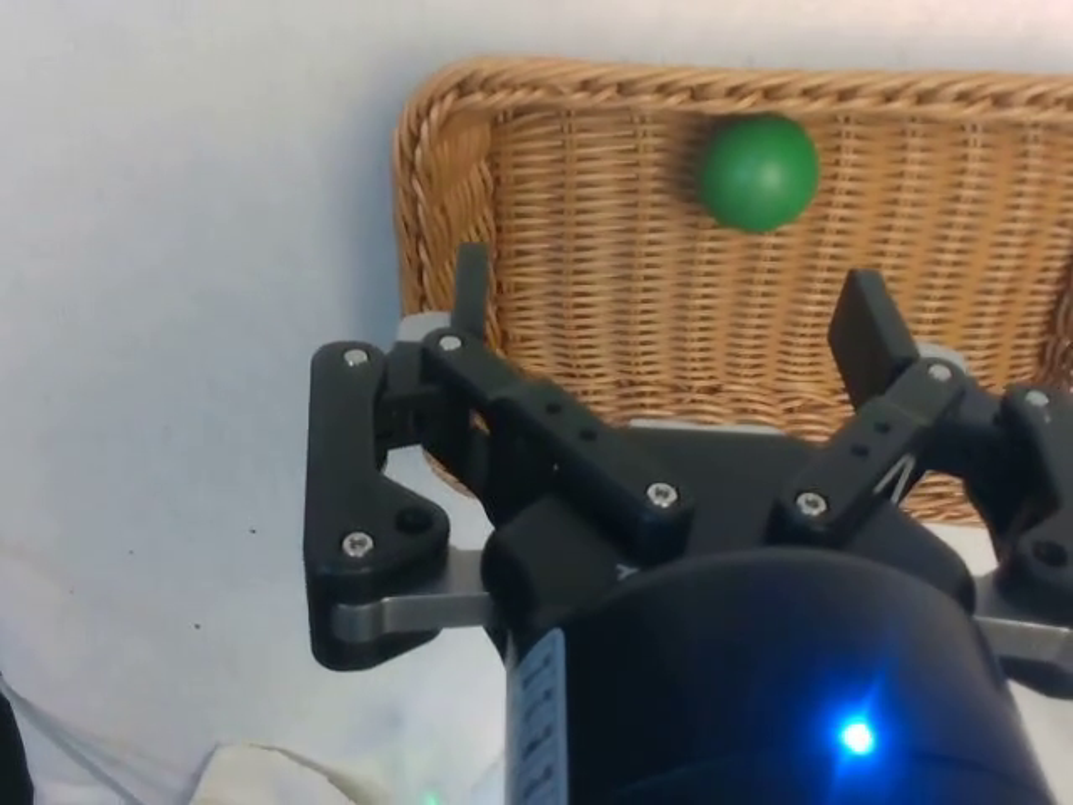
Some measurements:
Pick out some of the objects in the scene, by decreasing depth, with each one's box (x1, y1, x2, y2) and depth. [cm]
wicker basket: [394, 59, 1073, 439]; 42.8 cm
green ball: [699, 114, 820, 233]; 35.9 cm

